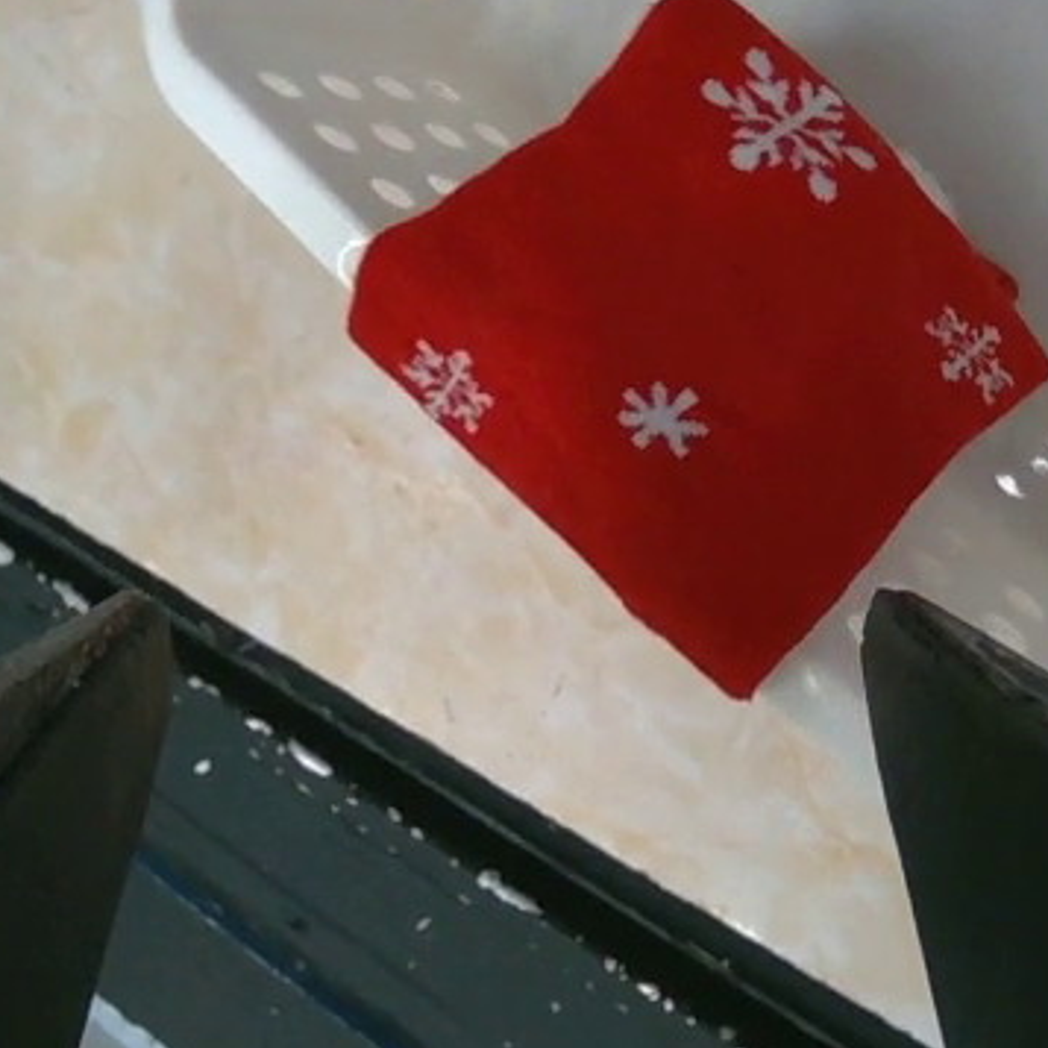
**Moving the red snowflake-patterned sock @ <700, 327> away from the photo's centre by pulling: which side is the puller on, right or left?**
right

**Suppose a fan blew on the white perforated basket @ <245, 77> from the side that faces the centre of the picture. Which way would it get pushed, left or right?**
left

